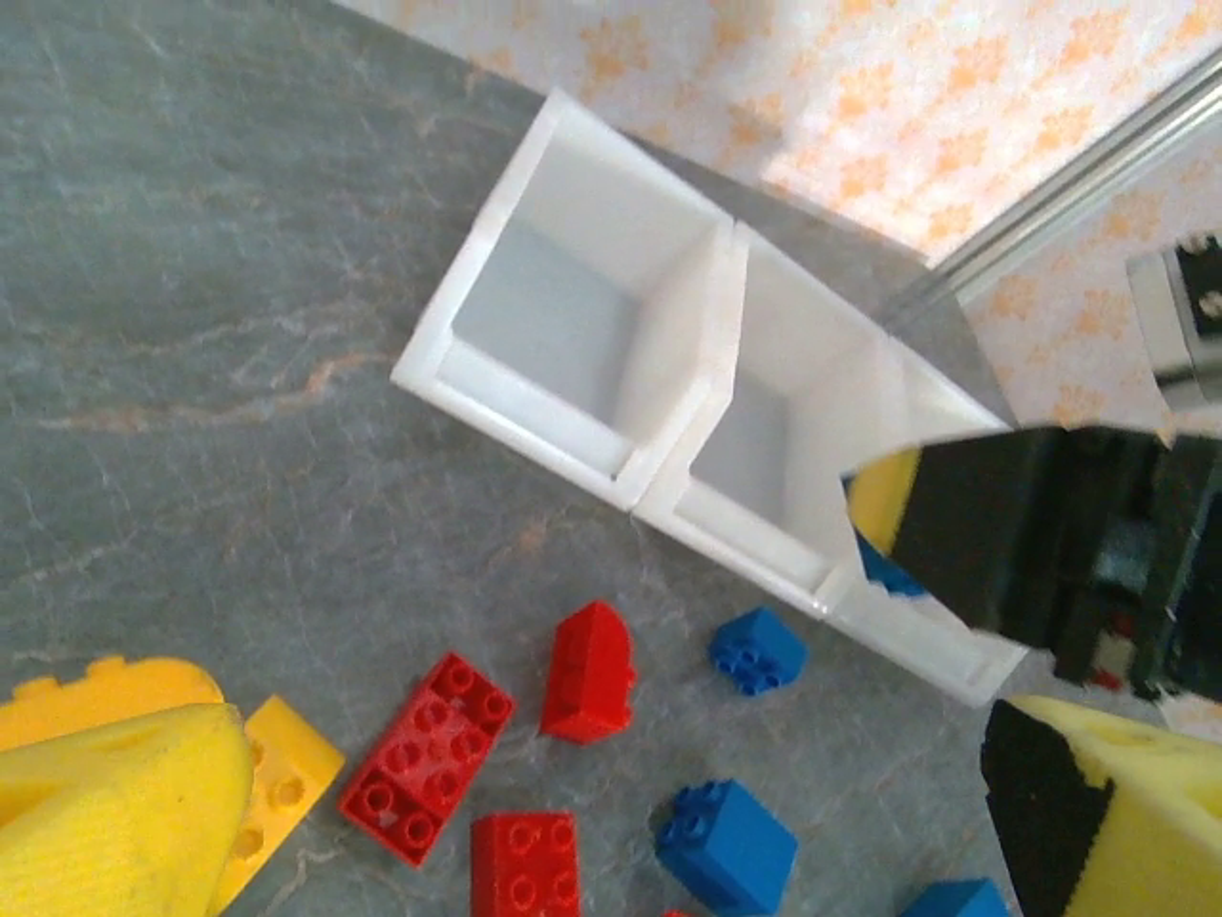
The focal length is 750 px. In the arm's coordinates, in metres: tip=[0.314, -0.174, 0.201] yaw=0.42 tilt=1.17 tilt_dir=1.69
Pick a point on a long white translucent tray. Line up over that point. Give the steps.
Long white translucent tray: pixel (613, 329)
Where the gripper would land: (253, 885)
Offset right in the image ≈ 0.123 m
Offset up in the image ≈ 0.292 m
Image right, in the arm's axes = (cos(yaw), sin(yaw)) = (cos(0.42), sin(0.42)) = (0.913, 0.408)
Image up, in the arm's axes = (-sin(yaw), cos(yaw)) = (-0.408, 0.913)
Move = offset right × image right + offset up × image up = 0.123 × (0.913, 0.408) + 0.292 × (-0.408, 0.913) = (-0.007, 0.317) m
Goal = tip + move = (0.314, -0.174) + (-0.007, 0.317) = (0.307, 0.143) m
Distance to move = √((-0.007)² + 0.317²) = 0.317 m
Lined up to begin with (within 0.02 m)? 0.317 ≥ 0.02, so no
